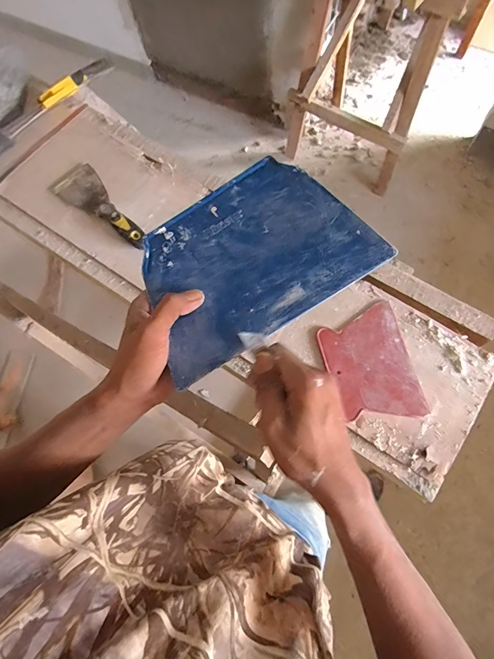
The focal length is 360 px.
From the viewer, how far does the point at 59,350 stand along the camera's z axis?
106.9 cm

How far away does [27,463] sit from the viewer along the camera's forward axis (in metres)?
0.339

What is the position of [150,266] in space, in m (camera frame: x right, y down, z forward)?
(-0.089, -0.058, 0.344)

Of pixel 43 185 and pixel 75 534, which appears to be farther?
pixel 43 185

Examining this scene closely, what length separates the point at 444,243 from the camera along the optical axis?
1.566 meters

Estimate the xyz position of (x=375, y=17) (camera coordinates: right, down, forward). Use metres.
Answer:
(0.768, -1.848, 2.130)

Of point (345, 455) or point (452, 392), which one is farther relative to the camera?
point (452, 392)

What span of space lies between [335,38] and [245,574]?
1.815 metres

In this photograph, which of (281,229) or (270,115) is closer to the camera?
(281,229)

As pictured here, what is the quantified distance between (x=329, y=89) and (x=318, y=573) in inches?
88.84

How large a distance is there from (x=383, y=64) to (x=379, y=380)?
2.314 meters

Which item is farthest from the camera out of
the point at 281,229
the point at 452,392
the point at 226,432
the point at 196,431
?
the point at 196,431

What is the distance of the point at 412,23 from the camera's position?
2.051 meters

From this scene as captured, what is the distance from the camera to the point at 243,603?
0.936 feet

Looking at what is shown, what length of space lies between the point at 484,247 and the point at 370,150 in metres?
0.787

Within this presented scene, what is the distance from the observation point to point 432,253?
5.010 ft

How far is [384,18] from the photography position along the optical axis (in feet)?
7.018

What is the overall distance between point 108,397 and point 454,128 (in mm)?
2243

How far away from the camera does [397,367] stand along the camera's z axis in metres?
0.495

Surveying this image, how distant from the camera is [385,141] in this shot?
1528 millimetres

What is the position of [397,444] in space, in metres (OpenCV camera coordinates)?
(0.203, 0.154, 0.470)

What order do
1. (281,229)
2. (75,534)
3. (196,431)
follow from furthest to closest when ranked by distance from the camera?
1. (196,431)
2. (281,229)
3. (75,534)
